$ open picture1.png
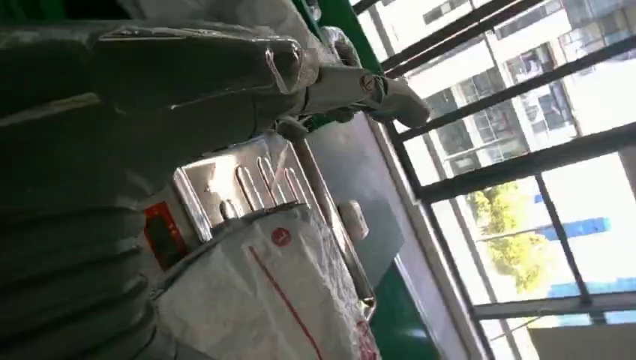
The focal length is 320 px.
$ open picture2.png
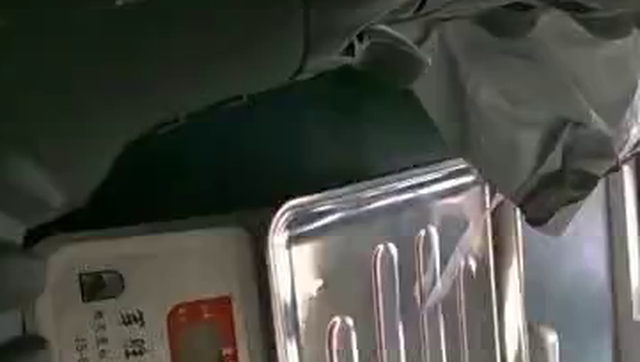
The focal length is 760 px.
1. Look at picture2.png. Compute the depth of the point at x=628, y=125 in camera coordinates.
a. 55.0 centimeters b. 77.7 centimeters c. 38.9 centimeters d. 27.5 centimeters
d
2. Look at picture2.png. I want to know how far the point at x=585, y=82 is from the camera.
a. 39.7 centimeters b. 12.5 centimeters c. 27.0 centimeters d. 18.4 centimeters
c
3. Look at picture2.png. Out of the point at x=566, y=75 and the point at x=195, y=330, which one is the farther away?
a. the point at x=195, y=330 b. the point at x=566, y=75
a
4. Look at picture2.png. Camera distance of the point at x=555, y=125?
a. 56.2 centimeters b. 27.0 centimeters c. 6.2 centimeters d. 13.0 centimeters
b
